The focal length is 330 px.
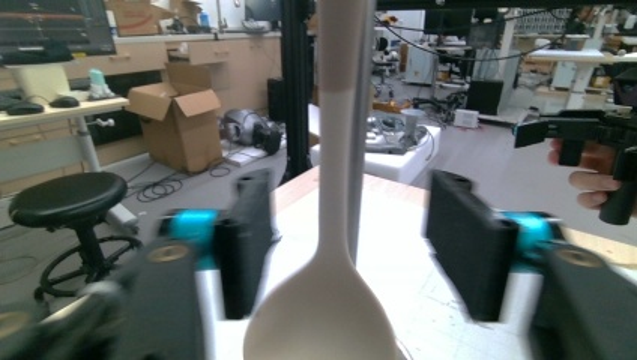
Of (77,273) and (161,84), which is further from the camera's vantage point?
(161,84)

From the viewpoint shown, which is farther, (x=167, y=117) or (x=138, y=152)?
(x=138, y=152)

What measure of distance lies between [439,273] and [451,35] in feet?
12.66

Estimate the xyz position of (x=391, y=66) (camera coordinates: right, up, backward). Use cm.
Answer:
(105.8, 165.5, -474.7)

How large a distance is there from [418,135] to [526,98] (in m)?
2.37

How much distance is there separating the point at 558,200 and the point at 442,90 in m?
2.49

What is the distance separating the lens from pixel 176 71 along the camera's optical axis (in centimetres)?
242.3

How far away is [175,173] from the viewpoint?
224.0 cm

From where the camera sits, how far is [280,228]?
1.655 feet

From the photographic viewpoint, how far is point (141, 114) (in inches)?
82.82

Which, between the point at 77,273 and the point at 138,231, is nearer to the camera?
the point at 77,273

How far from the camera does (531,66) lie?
4008 millimetres

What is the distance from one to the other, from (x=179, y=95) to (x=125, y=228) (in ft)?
3.28

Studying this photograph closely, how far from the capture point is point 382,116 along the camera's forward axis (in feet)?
8.63

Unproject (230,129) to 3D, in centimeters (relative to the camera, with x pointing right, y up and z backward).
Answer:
(-67.6, 38.7, -250.3)

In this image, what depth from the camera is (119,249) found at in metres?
1.32

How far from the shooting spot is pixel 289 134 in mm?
1497
